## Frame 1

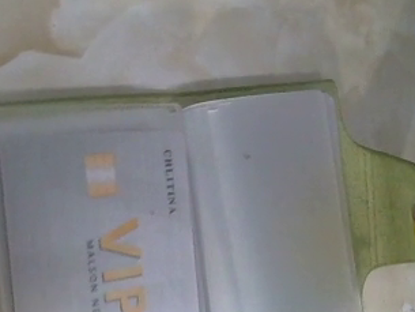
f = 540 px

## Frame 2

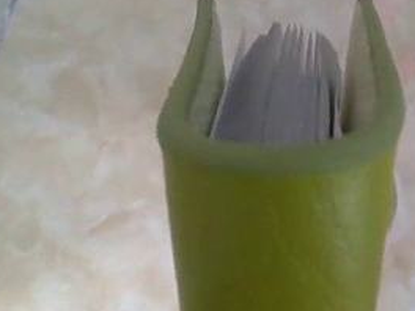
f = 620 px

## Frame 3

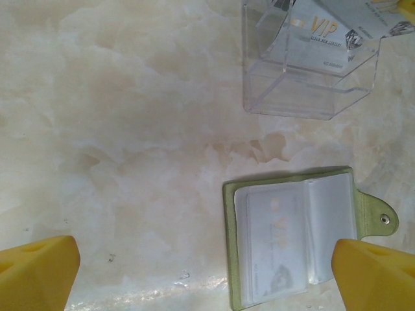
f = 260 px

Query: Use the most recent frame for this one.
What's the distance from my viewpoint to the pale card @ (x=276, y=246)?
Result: The z-distance from the camera to the pale card @ (x=276, y=246) is 21 centimetres.
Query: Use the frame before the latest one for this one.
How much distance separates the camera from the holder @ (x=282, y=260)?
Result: The holder @ (x=282, y=260) appears at a camera distance of 5 centimetres.
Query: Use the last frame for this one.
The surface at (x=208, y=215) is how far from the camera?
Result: From the lens, the surface at (x=208, y=215) is about 20 centimetres away.
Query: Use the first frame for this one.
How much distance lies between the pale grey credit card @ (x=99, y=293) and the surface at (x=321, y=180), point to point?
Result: The 3D distance between the pale grey credit card @ (x=99, y=293) and the surface at (x=321, y=180) comes to 10 centimetres.
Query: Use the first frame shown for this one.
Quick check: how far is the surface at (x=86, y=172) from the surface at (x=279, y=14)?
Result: The distance separating the surface at (x=86, y=172) and the surface at (x=279, y=14) is roughly 11 centimetres.
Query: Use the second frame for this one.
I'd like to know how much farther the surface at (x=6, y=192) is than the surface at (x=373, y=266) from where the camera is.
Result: From the camera, the surface at (x=6, y=192) is more distant than the surface at (x=373, y=266) by 17 centimetres.
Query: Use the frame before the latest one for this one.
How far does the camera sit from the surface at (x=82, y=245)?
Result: From where the picture was taken, the surface at (x=82, y=245) is about 24 centimetres away.
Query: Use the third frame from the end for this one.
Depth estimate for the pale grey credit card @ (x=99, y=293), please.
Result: Looking through the camera, the pale grey credit card @ (x=99, y=293) is about 14 centimetres away.
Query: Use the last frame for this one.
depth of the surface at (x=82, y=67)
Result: The surface at (x=82, y=67) appears at a camera distance of 17 centimetres.
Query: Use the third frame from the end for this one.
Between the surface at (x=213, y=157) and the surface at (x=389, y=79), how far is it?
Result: The surface at (x=389, y=79) and the surface at (x=213, y=157) are 13 centimetres apart.
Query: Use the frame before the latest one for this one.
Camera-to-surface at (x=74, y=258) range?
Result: From the lens, the surface at (x=74, y=258) is about 24 centimetres away.
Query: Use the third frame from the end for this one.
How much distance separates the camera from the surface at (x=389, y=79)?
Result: The camera sees the surface at (x=389, y=79) at a depth of 26 centimetres.
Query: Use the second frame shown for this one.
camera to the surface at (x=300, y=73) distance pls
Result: The surface at (x=300, y=73) lies at roughly 8 centimetres from the camera.
